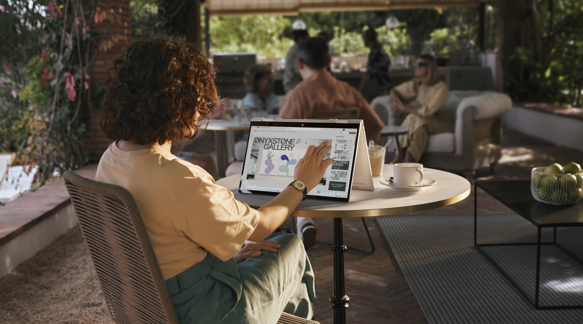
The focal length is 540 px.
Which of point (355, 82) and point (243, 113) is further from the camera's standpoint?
point (355, 82)

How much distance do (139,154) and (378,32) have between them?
15.7 m

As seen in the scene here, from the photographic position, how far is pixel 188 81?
1.38 meters

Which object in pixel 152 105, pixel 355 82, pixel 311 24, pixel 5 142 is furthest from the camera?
pixel 311 24

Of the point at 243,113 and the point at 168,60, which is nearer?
the point at 168,60

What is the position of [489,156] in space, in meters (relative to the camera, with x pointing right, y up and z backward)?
(2.07, 0.06, -5.64)

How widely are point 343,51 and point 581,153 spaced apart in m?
10.6

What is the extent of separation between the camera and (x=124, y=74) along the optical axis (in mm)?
1350

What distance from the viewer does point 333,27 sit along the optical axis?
18594mm

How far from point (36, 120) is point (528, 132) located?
289 inches

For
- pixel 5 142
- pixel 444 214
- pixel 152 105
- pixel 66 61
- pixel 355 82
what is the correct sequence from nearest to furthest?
pixel 152 105, pixel 444 214, pixel 66 61, pixel 5 142, pixel 355 82

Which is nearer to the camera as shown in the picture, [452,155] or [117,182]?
[117,182]

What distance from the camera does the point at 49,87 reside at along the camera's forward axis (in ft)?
16.5

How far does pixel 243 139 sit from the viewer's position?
528 centimetres

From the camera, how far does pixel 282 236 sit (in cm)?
176

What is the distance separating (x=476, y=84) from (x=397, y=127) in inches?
317

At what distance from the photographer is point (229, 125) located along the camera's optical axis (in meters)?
4.26

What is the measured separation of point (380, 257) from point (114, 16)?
11.5 feet

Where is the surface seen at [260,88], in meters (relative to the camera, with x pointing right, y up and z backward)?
(-0.29, 0.70, -5.09)

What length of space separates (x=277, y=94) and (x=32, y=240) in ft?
21.9

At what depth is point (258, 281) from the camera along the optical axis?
4.99 ft

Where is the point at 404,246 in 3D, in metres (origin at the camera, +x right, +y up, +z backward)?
(0.72, -0.54, -3.45)

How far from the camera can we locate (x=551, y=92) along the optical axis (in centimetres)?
964
